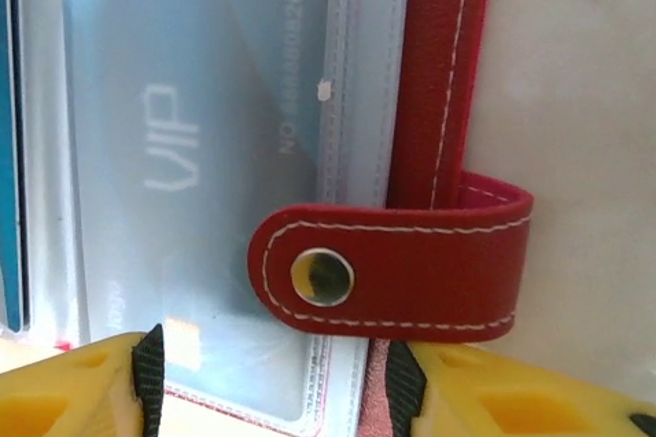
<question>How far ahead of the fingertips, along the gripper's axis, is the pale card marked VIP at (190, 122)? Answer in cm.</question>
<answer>2.3</answer>
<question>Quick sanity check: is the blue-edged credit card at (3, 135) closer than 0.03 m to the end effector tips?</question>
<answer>no</answer>
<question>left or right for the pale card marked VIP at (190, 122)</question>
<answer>left</answer>
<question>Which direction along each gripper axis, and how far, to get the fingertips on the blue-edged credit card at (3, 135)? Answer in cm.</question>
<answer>left: 6.1; up: 2.3; forward: 4.3</answer>
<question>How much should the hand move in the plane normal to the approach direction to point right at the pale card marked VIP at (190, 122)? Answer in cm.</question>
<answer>left: 1.5; up: 3.4</answer>
